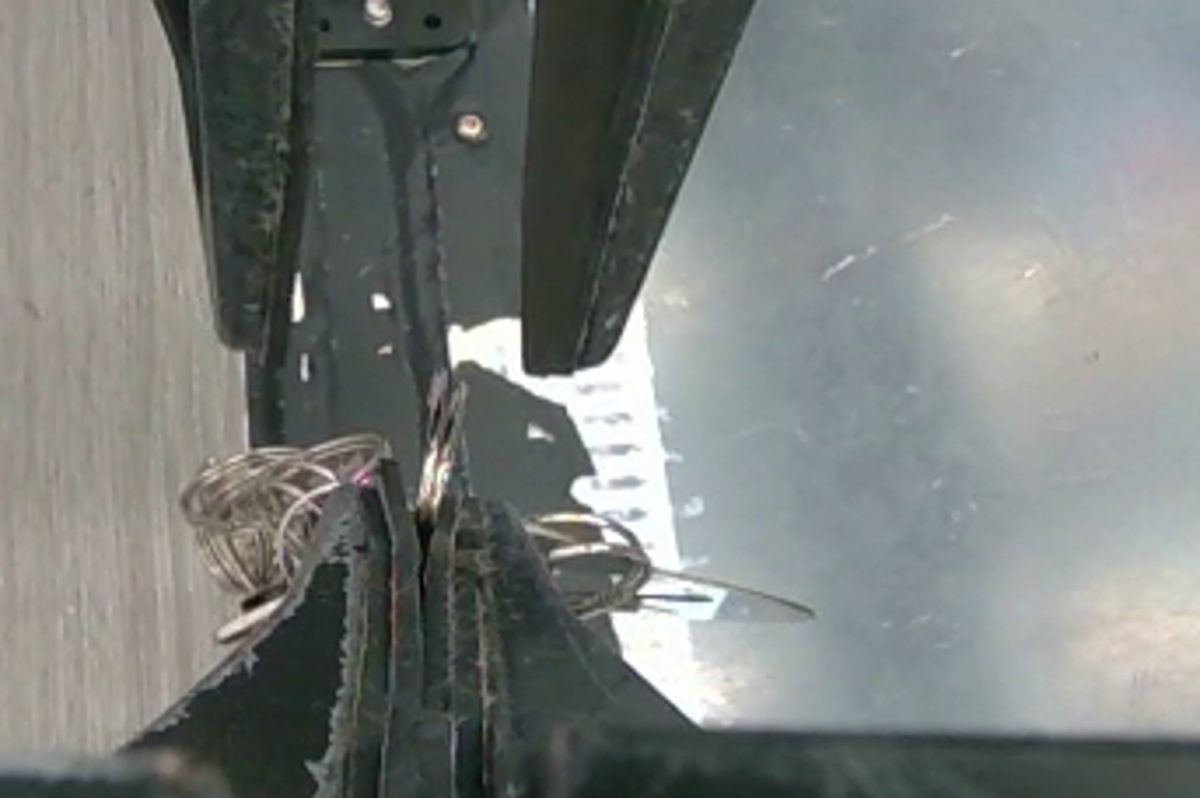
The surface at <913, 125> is 0 inches above the work surface.
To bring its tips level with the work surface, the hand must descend 12 inches.
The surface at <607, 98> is 14 inches above the work surface.
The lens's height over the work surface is 18 inches.
